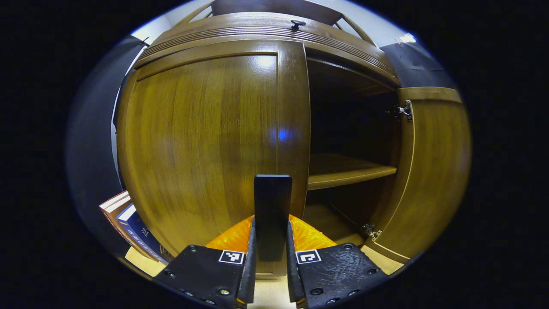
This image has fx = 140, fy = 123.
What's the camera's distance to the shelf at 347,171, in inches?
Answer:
8.3 in
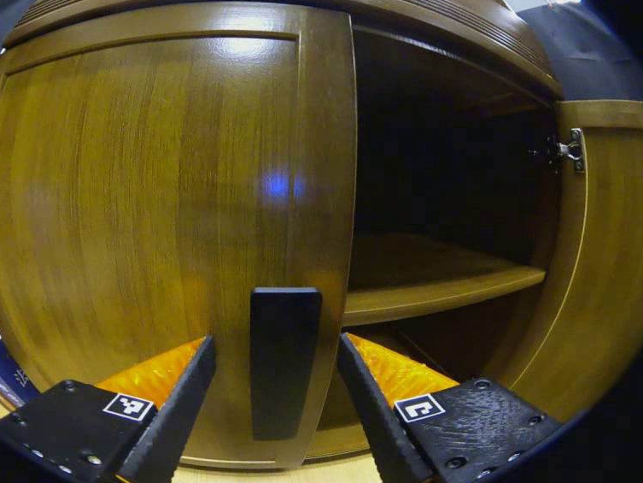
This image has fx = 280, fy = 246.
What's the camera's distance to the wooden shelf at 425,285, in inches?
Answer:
7.9 in
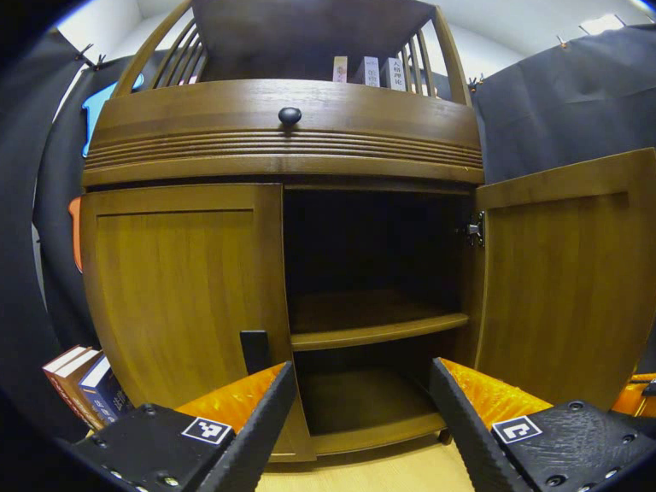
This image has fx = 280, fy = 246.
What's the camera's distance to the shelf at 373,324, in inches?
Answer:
13.8 in
